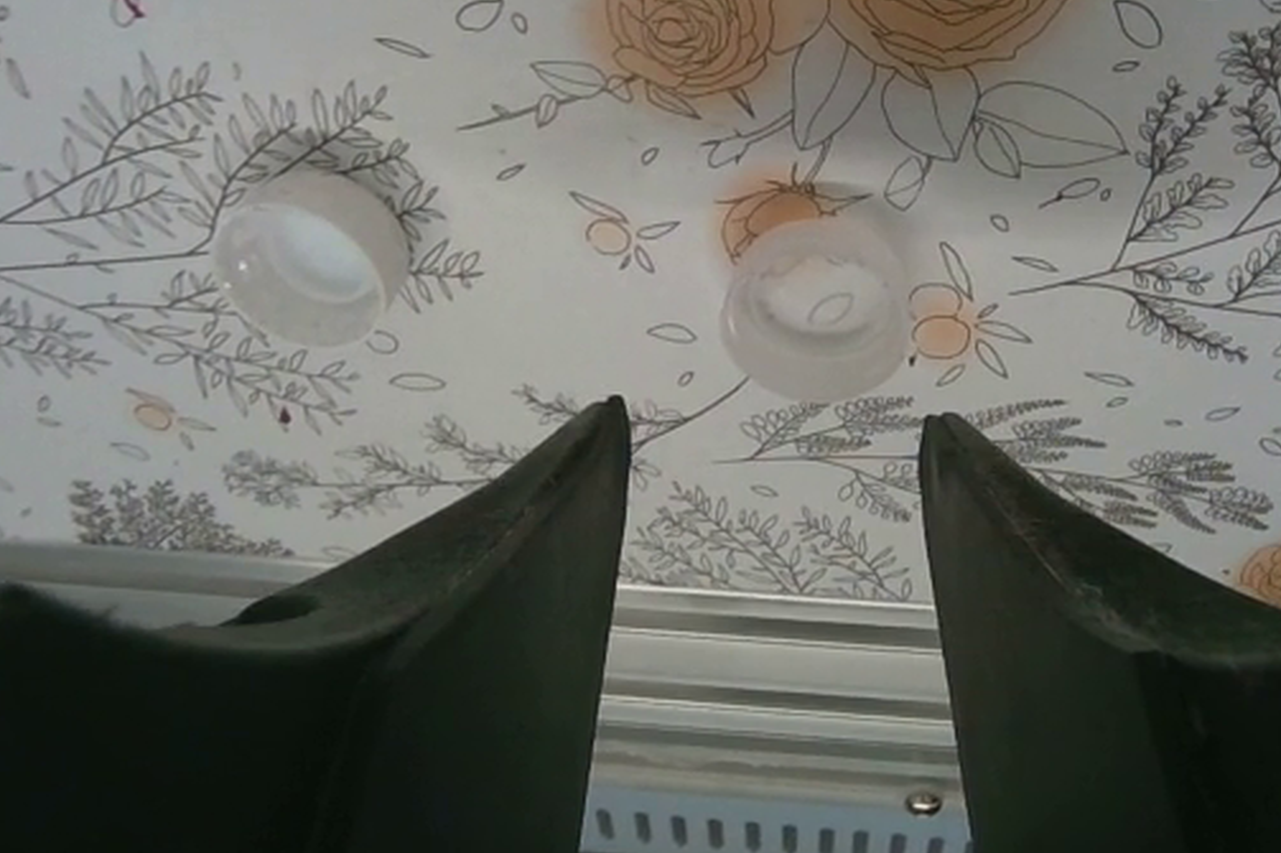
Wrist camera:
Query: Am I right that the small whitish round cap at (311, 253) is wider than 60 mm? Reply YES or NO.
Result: NO
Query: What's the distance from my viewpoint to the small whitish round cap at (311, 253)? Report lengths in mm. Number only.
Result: 172
